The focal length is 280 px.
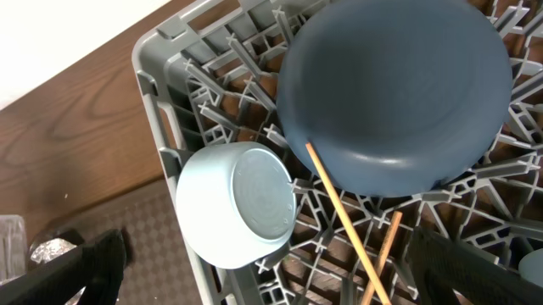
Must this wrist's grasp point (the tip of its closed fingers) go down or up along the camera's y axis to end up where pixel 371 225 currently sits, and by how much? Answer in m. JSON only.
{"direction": "down", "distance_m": 0.042}

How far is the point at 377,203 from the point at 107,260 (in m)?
0.260

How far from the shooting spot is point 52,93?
475 mm

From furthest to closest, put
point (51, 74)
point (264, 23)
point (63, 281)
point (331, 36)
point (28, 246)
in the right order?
point (51, 74) → point (28, 246) → point (264, 23) → point (331, 36) → point (63, 281)

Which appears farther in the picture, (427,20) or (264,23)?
(264,23)

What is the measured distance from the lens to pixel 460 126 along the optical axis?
196 mm

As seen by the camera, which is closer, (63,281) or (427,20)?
(63,281)

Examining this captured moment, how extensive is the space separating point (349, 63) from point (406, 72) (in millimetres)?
43

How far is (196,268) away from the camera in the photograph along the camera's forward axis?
0.239 m

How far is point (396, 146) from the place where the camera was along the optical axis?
0.205m

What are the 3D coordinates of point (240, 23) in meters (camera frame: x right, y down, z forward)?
(-0.034, -0.155, 0.332)

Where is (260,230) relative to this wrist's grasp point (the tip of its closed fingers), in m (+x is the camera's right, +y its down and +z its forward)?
(-0.007, 0.029, 0.126)

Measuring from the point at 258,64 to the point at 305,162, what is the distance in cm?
15.6

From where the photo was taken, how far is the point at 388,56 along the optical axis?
216 mm

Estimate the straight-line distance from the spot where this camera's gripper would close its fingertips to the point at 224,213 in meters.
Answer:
0.122

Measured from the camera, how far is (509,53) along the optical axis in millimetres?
272

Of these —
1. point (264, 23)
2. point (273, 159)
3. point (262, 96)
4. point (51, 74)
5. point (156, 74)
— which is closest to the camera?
point (273, 159)

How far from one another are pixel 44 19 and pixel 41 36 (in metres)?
0.033

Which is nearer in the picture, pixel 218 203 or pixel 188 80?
pixel 218 203

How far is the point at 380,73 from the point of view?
215 mm

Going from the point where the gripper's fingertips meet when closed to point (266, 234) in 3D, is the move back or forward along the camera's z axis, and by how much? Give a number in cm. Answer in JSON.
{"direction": "forward", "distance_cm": 13.1}

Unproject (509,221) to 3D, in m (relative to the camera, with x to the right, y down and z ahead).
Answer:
(0.218, 0.064, 0.248)

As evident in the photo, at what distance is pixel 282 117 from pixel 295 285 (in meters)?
0.191

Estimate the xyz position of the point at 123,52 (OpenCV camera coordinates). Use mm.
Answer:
(-234, -160, 440)

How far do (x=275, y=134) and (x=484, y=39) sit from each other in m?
0.176

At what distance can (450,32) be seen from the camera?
20.7 cm

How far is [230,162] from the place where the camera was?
223 mm
